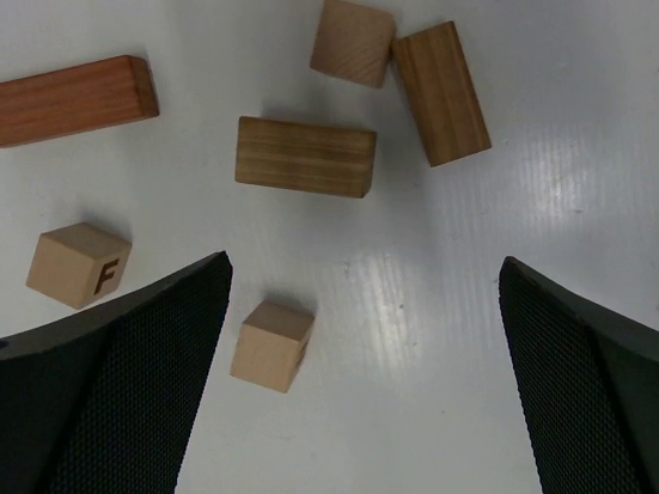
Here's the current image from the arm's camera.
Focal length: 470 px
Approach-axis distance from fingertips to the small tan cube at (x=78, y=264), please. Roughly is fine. Close to 4 centimeters.
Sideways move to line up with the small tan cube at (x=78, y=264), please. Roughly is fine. Estimate: 14 centimeters left.
